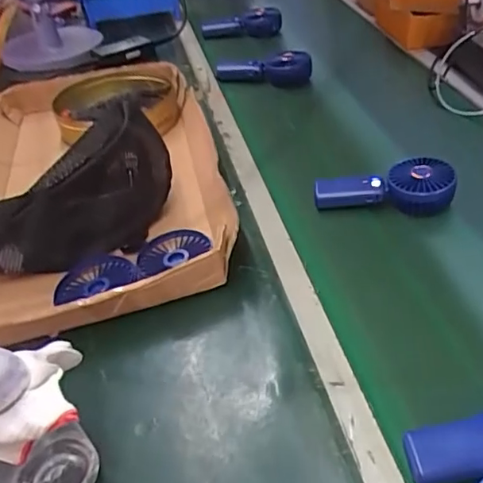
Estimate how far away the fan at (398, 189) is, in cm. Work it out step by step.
Opposite edges: (314, 185), (456, 185)
Actual size ≈ 19.2 cm
Apparent size = 456 − 314 = 142 px
Focal length ≈ 540 px
Distance from the camera = focal length × actual size ÷ apparent size = 540 × 19.2 ÷ 142 = 73.0 cm
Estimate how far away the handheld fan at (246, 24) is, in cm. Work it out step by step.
Opposite edges: (201, 25), (281, 24)
Actual size ≈ 18.3 cm
Apparent size = √((281 − 201)² + (25 − 24)²) = 80 px
Distance from the camera = focal length × actual size ÷ apparent size = 540 × 18.3 ÷ 80 = 123.5 cm
